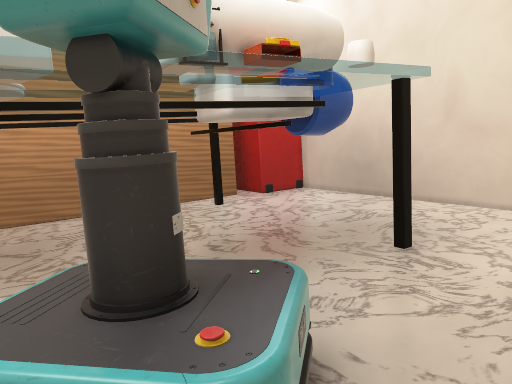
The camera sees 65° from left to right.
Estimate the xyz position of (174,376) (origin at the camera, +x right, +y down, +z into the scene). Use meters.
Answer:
(-0.093, 0.209, 0.454)

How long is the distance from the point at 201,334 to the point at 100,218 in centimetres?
23.4

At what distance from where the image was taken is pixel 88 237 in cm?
62.8

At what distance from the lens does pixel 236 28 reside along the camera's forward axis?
130.6 cm

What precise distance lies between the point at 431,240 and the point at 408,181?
0.330 m

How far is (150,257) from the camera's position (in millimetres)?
621

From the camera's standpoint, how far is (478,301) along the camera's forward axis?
114.6 cm

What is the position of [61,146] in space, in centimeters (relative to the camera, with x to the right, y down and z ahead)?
(-137.1, -32.1, 282.1)

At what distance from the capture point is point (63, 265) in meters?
1.752

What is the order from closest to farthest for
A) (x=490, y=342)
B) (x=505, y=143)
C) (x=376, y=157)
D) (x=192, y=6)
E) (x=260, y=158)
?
(x=192, y=6) → (x=490, y=342) → (x=505, y=143) → (x=376, y=157) → (x=260, y=158)

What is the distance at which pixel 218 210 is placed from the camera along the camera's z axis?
2.884m

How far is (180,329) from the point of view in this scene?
0.567m

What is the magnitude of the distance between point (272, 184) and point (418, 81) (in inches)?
58.97

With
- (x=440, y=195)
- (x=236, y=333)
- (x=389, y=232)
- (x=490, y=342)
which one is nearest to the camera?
(x=236, y=333)

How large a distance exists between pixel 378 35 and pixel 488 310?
2.351 m

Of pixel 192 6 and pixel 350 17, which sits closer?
pixel 192 6

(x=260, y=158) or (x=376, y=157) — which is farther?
(x=260, y=158)

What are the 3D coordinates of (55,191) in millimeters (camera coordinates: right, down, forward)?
(-1414, -4, 2823)

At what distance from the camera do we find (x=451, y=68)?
248.7 centimetres

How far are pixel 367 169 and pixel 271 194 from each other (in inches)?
33.56

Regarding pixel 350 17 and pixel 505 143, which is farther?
pixel 350 17

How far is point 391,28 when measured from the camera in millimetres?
2813

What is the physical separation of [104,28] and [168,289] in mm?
398
